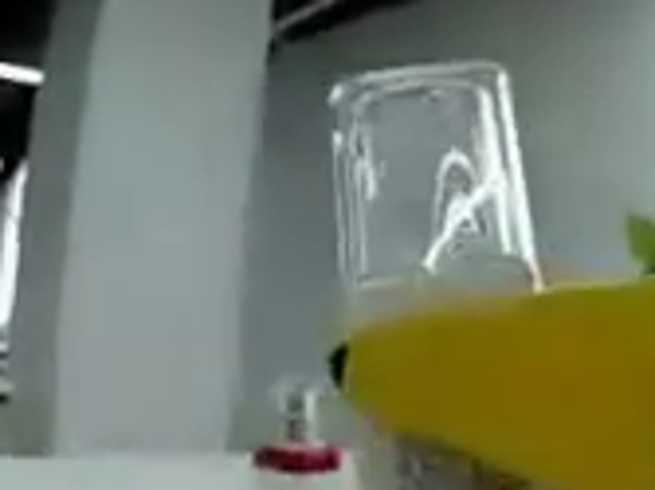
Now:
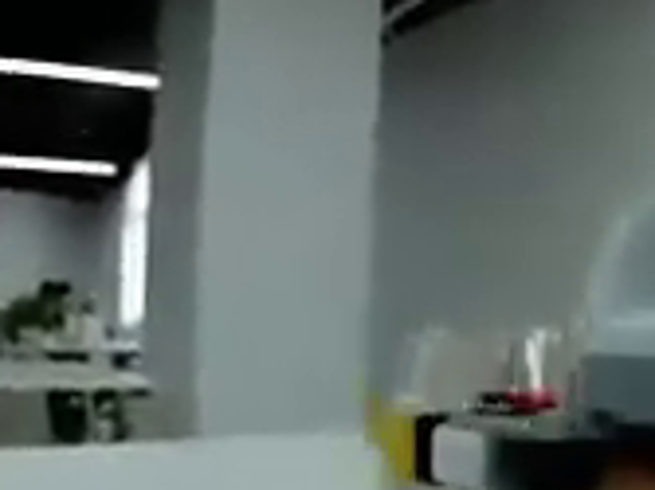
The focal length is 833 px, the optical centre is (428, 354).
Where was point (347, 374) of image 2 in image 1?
[213, 393]
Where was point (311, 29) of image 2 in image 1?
[198, 35]
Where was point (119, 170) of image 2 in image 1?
[4, 166]
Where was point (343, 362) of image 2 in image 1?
[208, 376]
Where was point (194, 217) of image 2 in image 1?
[68, 219]
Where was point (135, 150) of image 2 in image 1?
[18, 147]
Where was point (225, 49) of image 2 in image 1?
[111, 48]
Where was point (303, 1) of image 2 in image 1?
[194, 5]
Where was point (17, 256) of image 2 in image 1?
out of view
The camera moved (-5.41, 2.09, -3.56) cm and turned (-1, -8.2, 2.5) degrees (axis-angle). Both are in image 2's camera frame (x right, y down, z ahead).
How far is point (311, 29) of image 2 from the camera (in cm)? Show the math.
In image 1: (198, 35)
Lens distortion: too large to triangulate
Depth by eye ≈ 293.6 cm
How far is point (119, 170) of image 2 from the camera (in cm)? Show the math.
In image 1: (4, 166)
Lens distortion: too large to triangulate
Depth by eye ≈ 488.7 cm
